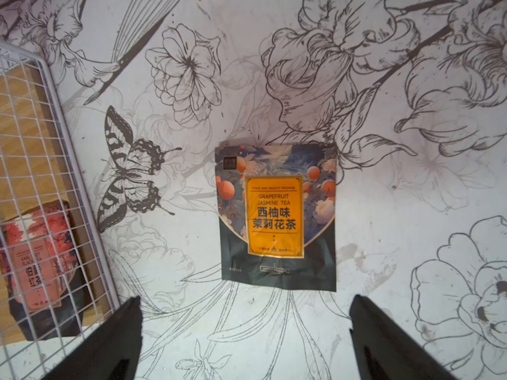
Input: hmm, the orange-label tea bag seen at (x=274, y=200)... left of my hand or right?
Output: right
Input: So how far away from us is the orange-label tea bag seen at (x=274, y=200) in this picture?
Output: around 15.6 centimeters
